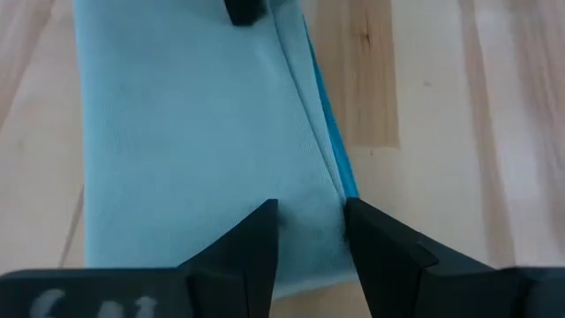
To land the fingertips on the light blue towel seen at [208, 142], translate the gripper 1.6 inches to the left, 0.9 inches up and 0.7 inches forward.
